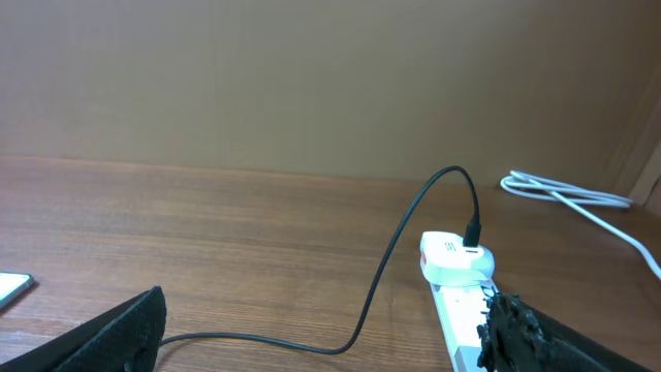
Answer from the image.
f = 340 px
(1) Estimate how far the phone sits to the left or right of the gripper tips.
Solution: left by 12.4 in
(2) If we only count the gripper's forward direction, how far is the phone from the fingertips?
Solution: roughly 7.4 in
